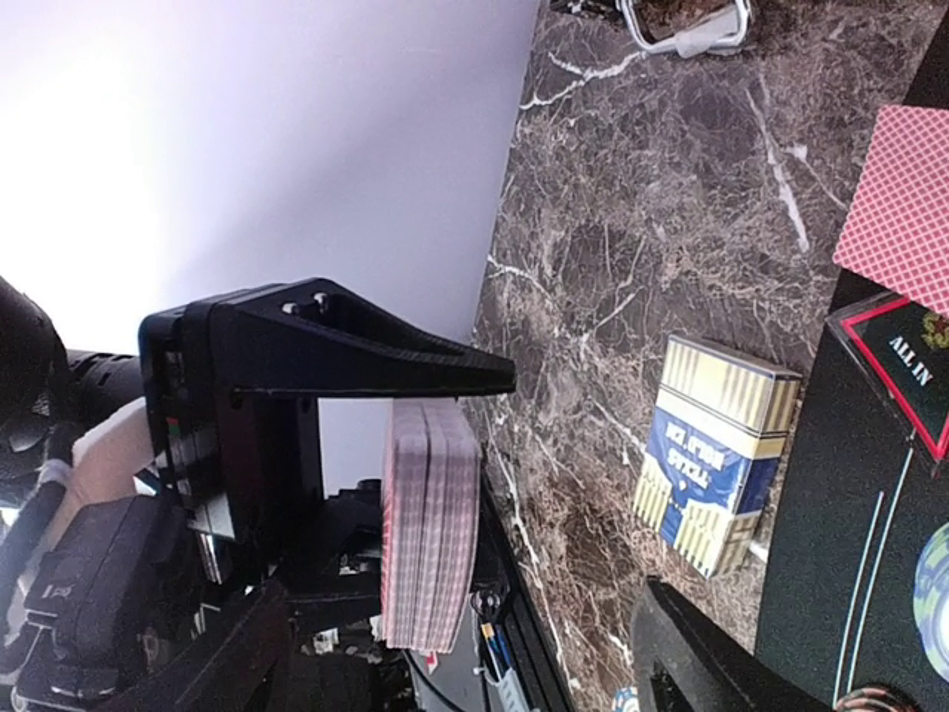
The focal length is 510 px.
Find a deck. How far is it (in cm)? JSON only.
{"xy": [432, 527], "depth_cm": 10.7}
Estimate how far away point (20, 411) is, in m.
0.121
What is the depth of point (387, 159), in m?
0.502
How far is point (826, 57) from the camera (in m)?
0.141
